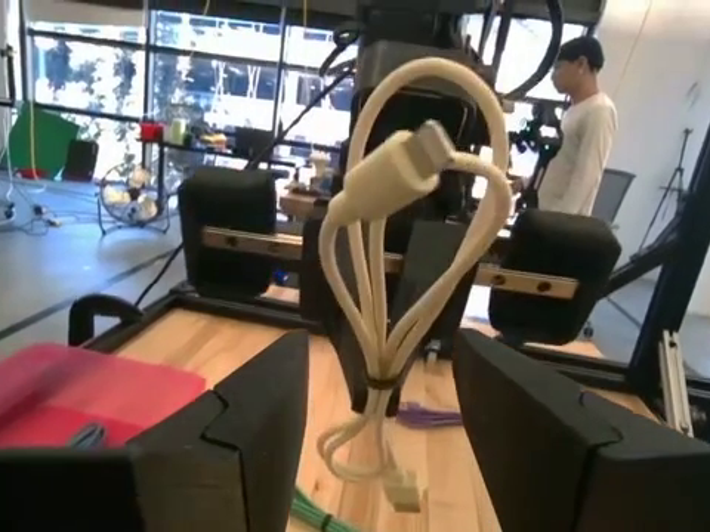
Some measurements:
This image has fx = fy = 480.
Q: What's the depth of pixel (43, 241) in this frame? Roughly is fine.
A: 362 cm or so.
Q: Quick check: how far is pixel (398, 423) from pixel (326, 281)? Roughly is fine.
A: I get 41 cm.
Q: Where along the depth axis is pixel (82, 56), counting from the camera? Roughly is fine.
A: Approximately 452 cm.
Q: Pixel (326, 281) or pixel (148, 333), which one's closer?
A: The nearer one is pixel (326, 281).
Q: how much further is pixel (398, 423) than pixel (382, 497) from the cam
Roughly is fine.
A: Just about 12 cm.
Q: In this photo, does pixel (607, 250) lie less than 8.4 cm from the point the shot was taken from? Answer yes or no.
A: No.
